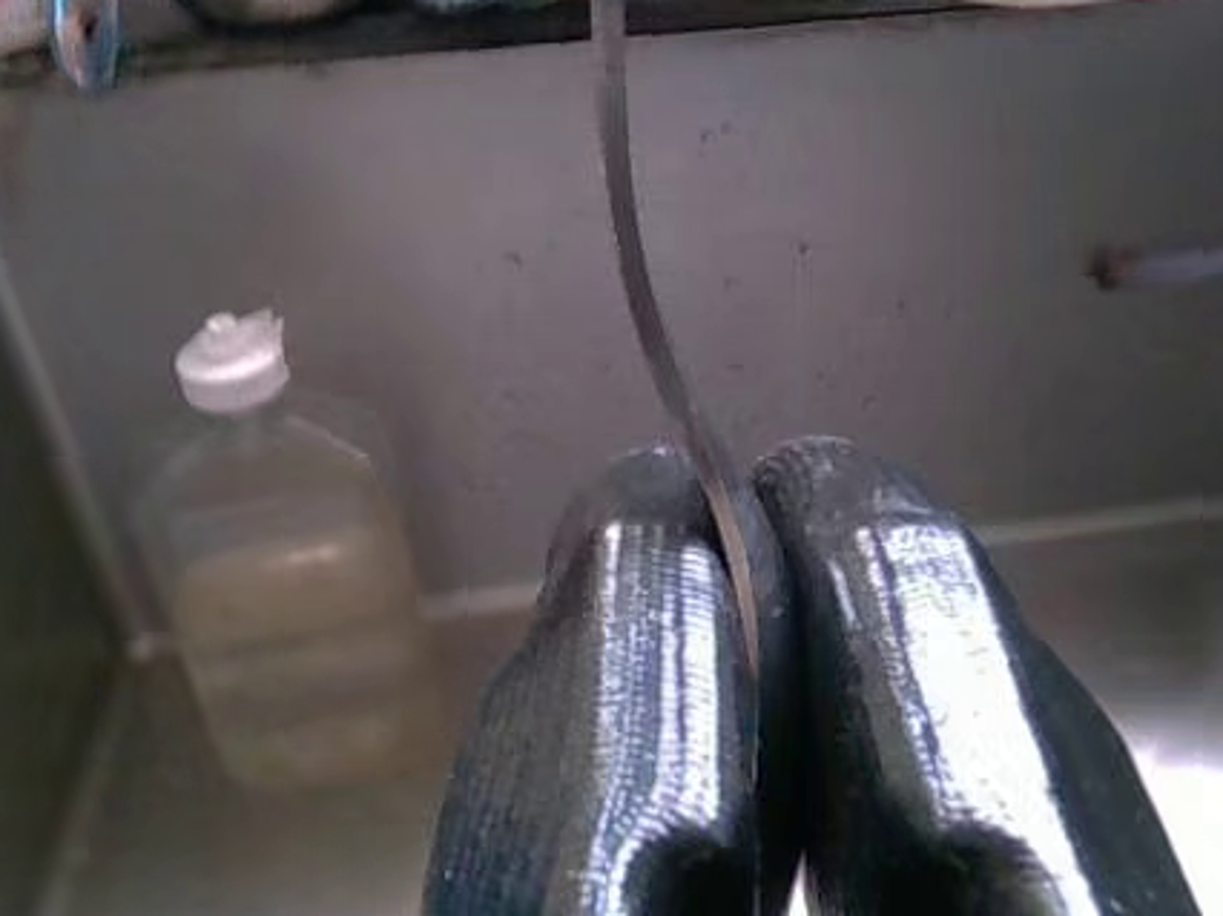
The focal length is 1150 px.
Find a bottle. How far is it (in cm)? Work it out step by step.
Position in the image: (265, 518)
Edge pixels: (156, 582), (399, 521)
Size in pixels = √((399 − 156)² + (582 − 521)²) = 251 px
True size ≈ 7.8 cm
Depth = focal length × true size ÷ size in pixels = 1150 × 7.8 ÷ 251 = 35.7 cm
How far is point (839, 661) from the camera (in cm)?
6.7
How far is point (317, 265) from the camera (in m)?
0.378
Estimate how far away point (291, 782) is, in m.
0.402
